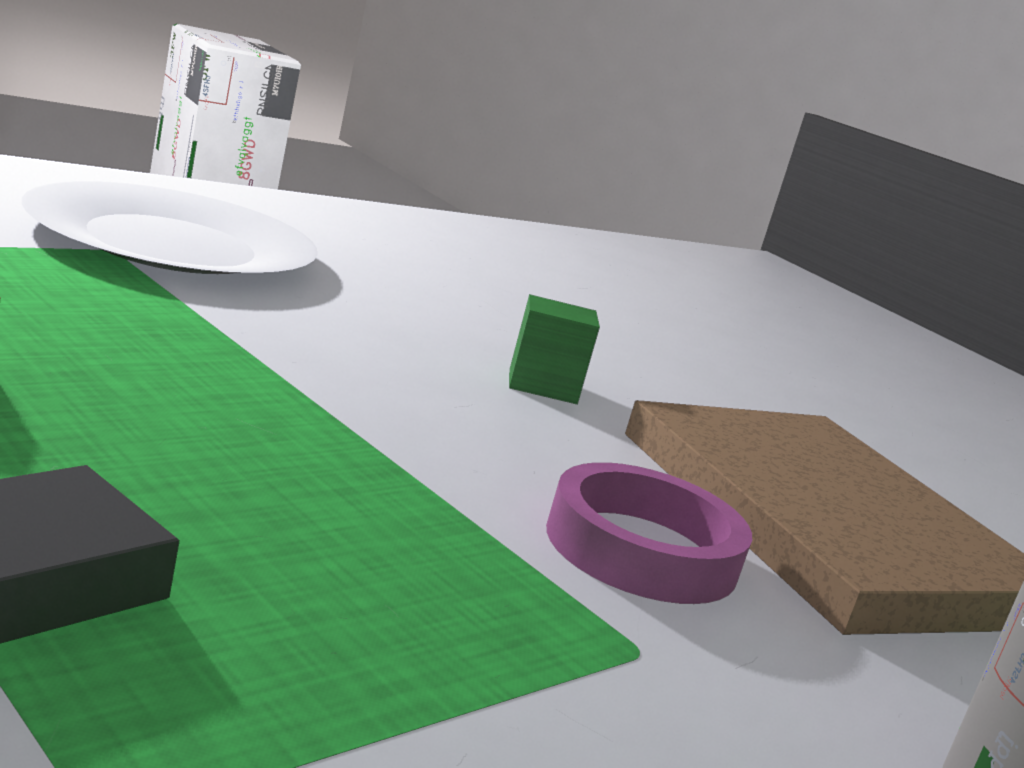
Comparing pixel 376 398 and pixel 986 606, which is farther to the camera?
pixel 376 398

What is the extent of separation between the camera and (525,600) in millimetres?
522

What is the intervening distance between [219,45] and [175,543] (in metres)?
1.370

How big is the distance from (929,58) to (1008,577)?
2.708m

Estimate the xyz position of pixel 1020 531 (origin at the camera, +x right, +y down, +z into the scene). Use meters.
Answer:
(0.319, 0.092, 0.762)

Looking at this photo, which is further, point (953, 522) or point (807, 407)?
point (807, 407)

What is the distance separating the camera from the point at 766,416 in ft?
2.538

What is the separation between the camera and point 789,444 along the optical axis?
73.3cm

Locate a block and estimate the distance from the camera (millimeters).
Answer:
(553, 349), 766 millimeters

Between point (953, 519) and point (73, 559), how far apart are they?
478 mm

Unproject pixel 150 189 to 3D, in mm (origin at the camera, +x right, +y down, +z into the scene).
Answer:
(-284, -153, 956)

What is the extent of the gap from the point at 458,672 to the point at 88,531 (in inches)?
5.70

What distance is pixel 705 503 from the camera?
0.616 m

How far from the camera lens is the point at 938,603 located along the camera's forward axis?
58.5 cm

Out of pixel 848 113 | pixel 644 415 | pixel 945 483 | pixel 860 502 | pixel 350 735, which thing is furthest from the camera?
pixel 848 113

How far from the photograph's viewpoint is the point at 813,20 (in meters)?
3.341

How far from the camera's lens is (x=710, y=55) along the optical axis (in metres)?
3.656

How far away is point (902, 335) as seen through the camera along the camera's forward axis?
1.219 metres
